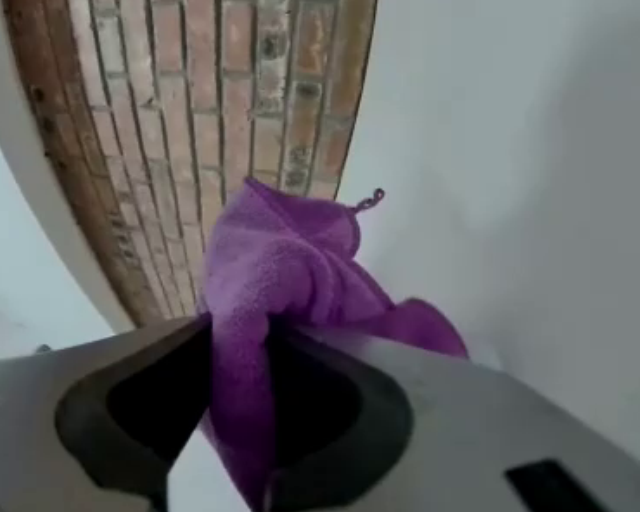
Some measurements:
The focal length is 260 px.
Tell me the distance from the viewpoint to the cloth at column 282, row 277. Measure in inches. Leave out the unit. 4.1
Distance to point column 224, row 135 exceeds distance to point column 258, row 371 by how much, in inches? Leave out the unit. 12.4
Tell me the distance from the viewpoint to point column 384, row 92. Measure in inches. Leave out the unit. 12.1
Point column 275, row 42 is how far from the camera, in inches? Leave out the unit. 12.0
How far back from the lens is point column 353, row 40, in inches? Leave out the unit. 12.5
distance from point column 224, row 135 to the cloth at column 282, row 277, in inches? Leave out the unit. 16.5
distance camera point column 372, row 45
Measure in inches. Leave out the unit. 12.5
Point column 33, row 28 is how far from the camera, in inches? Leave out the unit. 6.5
